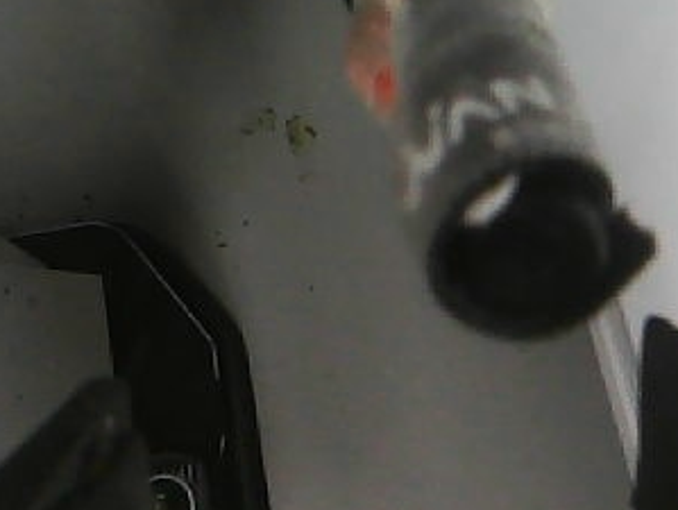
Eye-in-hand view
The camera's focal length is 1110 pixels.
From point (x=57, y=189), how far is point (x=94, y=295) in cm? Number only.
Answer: 28.2
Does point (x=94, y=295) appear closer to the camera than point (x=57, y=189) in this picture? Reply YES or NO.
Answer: YES
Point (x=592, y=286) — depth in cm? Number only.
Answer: 9.7
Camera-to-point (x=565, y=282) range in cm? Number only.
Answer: 9.7
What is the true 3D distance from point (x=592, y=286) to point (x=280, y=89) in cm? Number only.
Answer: 106.1
